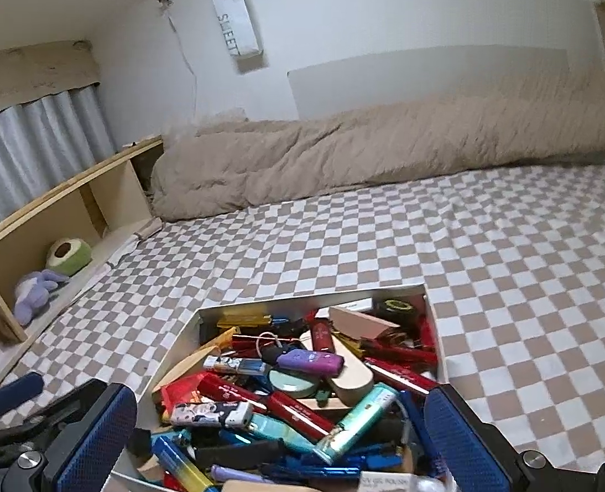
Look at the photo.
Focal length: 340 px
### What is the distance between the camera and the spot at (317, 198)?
103.7 centimeters

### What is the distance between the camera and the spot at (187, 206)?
112.0 centimeters

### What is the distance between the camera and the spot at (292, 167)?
107.4 centimeters

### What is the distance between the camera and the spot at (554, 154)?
78.9 centimeters

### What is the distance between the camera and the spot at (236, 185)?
109.2 centimeters

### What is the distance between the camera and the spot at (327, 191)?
103.9 centimeters

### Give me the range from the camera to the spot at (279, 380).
30.0 centimeters

